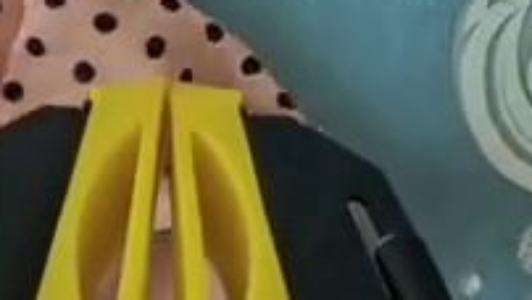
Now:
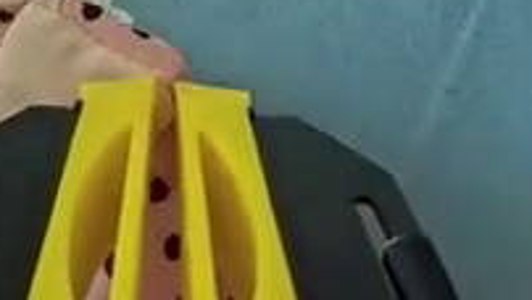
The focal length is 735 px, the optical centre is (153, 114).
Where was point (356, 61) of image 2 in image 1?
out of view
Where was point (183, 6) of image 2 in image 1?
out of view
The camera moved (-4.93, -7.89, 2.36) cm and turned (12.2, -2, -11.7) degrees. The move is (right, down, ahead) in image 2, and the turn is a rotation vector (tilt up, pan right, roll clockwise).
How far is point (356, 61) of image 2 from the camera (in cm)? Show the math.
Same point in image 1: out of view, so can't triangulate
Estimated depth: about 30.4 cm
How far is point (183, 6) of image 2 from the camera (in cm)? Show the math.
Same point in image 1: out of view, so can't triangulate
Estimated depth: about 32.5 cm
